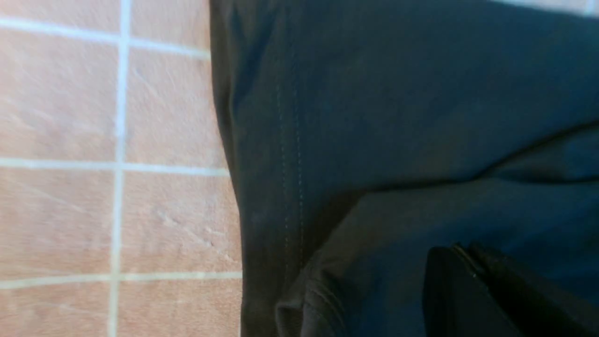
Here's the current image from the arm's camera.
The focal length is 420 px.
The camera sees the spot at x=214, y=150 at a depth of 6.1 inches.
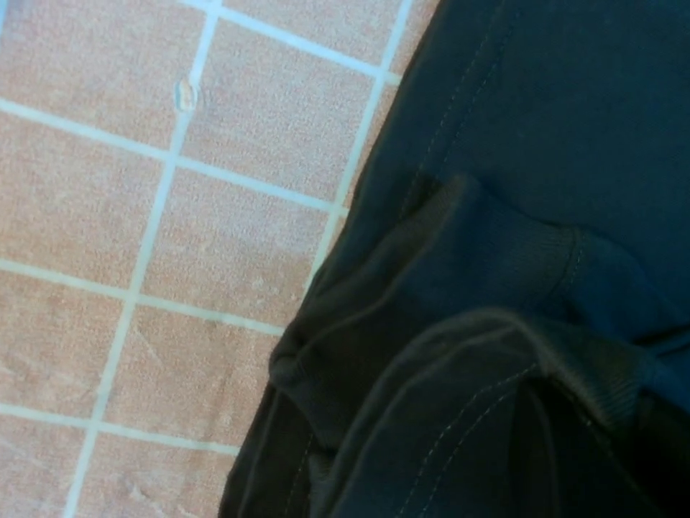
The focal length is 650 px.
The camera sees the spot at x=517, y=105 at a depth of 7.8 inches.
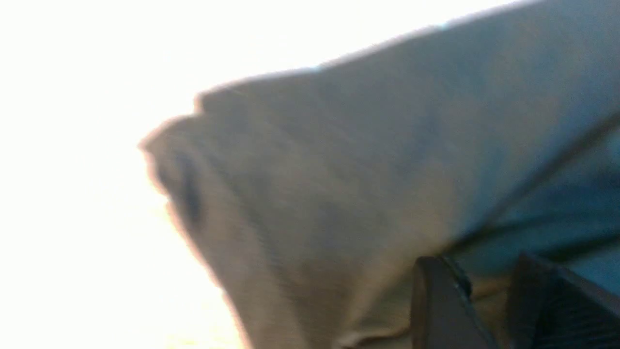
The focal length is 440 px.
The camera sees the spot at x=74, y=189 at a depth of 6.2 inches.
